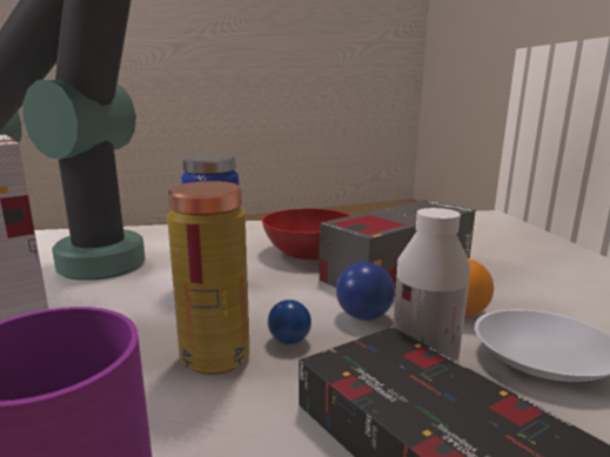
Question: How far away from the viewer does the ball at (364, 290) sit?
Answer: 45cm.

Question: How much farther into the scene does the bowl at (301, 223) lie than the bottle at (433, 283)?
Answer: 36cm.

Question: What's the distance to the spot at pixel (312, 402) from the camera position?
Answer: 33cm.

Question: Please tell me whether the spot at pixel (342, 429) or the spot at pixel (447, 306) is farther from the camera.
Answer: The spot at pixel (447, 306).

